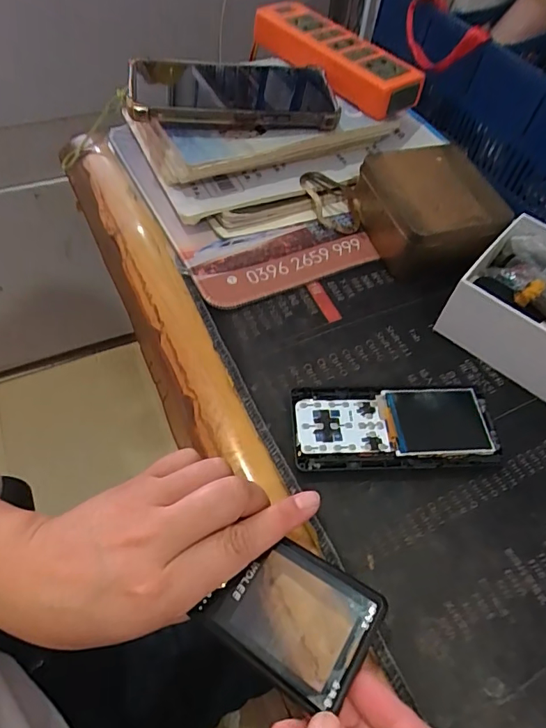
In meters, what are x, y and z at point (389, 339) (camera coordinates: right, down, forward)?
(0.084, -0.017, 0.340)

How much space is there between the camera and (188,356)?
1.065 ft

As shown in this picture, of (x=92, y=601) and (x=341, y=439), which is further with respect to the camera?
(x=341, y=439)

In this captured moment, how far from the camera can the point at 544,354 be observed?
30.6 cm

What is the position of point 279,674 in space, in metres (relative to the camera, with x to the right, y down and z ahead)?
(0.003, 0.132, 0.201)

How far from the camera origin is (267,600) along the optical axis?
0.803 ft

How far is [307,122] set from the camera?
1.274 feet

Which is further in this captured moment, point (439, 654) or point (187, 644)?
point (187, 644)

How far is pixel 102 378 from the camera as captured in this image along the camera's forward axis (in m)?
1.263

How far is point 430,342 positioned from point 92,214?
306 millimetres

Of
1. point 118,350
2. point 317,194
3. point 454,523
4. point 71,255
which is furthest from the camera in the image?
point 118,350

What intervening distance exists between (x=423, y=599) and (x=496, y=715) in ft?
0.178

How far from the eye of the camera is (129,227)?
1.271 feet

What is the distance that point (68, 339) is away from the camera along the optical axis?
1165mm

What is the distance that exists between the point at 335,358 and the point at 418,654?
17.7 cm

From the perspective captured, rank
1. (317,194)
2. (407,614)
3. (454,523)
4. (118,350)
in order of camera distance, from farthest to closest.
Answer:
1. (118,350)
2. (317,194)
3. (454,523)
4. (407,614)

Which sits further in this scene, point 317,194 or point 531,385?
point 317,194

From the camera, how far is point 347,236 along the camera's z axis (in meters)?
0.390

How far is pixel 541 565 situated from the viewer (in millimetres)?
256

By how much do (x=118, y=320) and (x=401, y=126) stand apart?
0.917 meters

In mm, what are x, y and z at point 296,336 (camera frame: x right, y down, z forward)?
(16, -20, 334)

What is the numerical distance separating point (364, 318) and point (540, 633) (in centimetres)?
21.4

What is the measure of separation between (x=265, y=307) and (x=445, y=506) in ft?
0.581
